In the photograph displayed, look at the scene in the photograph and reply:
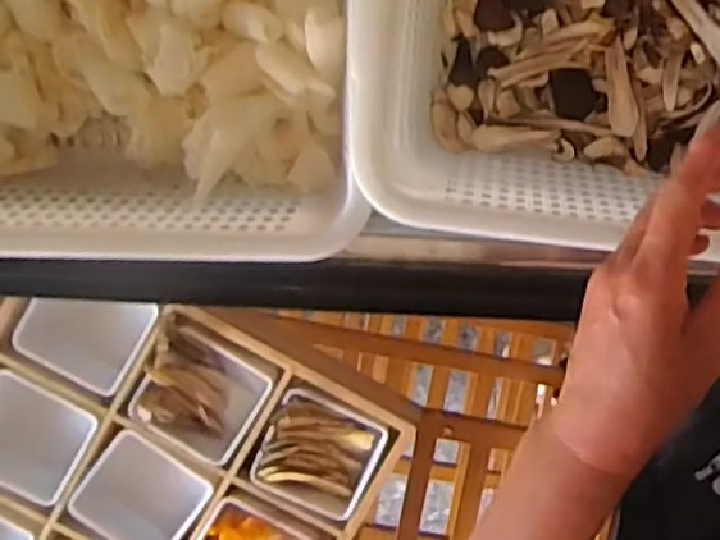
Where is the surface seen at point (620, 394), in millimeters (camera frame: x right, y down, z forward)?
(109, 52, 326)

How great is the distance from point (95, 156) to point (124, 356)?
0.187 metres

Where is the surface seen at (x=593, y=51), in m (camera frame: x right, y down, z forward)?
(0.158, -0.148, 0.517)

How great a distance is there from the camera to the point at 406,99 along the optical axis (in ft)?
1.673

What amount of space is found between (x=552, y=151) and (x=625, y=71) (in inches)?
2.96

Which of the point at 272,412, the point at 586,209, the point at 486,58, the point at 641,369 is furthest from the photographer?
the point at 272,412

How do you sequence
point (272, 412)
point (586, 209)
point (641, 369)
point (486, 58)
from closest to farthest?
point (641, 369) < point (586, 209) < point (486, 58) < point (272, 412)

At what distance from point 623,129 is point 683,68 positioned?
0.059m

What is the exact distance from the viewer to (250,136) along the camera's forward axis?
1.801ft

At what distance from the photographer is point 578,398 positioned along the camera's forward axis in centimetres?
34.4

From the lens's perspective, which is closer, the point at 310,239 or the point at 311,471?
the point at 310,239

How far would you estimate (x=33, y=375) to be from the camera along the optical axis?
28.58 inches

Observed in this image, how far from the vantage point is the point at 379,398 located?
674 millimetres

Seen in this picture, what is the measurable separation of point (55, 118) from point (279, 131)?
14.9 centimetres

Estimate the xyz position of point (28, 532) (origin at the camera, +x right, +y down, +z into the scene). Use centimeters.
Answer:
(-25.5, 20.8, 75.1)

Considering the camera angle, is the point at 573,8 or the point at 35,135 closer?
the point at 573,8

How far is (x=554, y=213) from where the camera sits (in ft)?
1.569

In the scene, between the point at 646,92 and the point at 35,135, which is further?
the point at 35,135

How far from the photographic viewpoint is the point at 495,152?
1.802ft

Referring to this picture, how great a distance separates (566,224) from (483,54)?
0.492 feet

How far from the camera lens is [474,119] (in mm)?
551

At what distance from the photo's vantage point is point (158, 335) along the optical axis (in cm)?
68.7

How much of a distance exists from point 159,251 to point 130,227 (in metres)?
0.036
